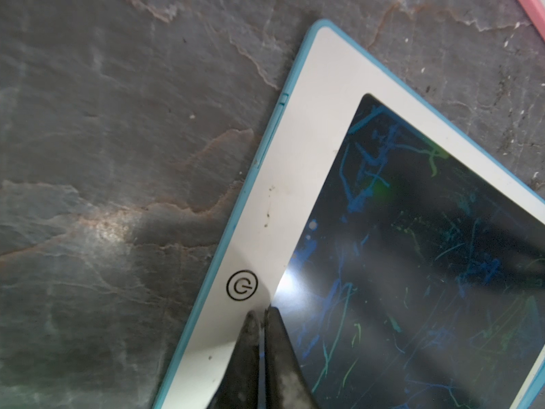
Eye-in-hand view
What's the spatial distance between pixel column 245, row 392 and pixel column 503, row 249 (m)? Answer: They're about 0.162 metres apart.
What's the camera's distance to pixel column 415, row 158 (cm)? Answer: It's roughly 10.3 centimetres from the lens.
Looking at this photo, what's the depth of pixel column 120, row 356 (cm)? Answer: 8.5 centimetres from the camera.
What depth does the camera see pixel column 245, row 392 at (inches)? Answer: Around 2.4 inches.
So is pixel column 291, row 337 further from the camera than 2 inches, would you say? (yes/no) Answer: Yes.
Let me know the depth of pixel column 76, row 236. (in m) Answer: 0.072 metres from the camera.
